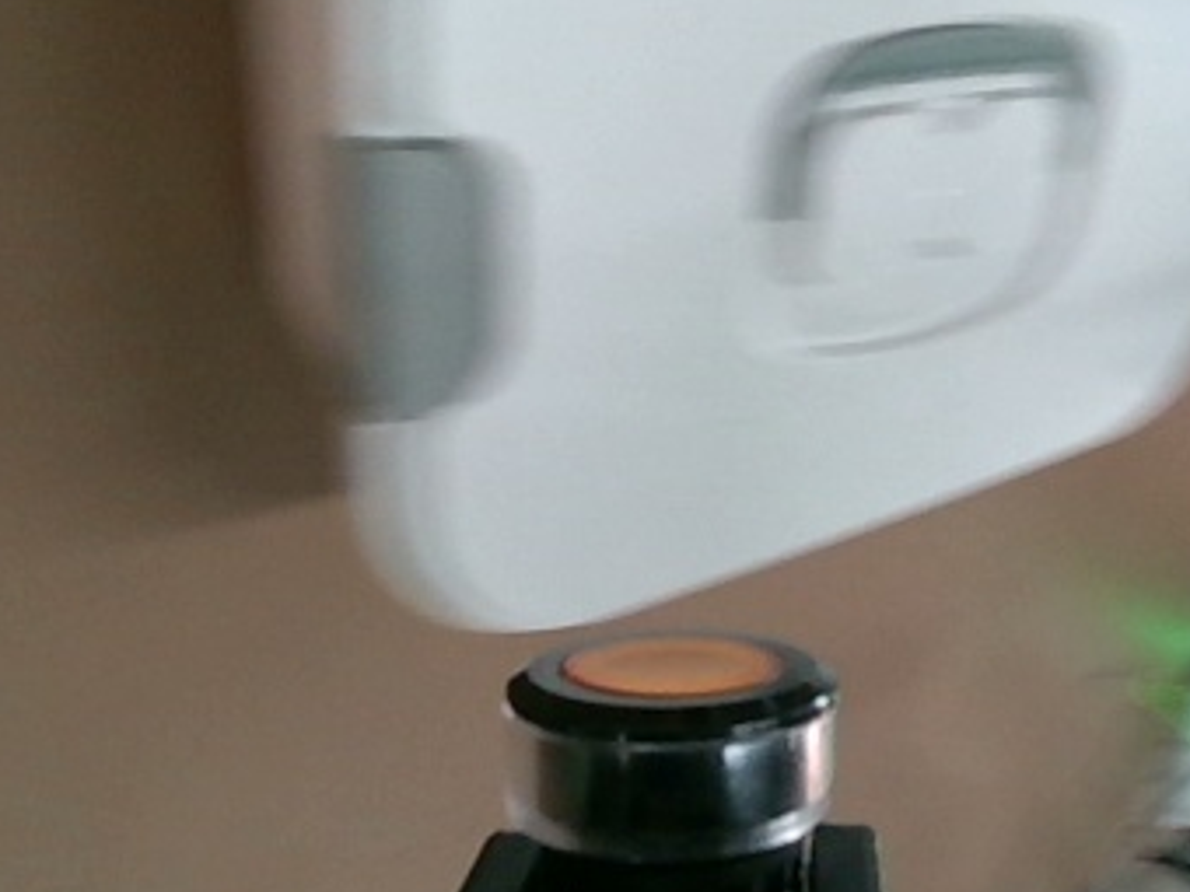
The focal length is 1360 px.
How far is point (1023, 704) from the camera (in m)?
0.90
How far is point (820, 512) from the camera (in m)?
0.42
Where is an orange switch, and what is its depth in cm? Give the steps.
Location: (666, 746)
Edge pixels: (516, 748), (831, 748)
Size in the image = 831 - 516 = 315 px
Actual size: about 3.3 cm
Depth = focal length * actual size / size in the image = 1360 * 3.3 / 315 = 14.2 cm
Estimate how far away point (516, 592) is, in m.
0.35
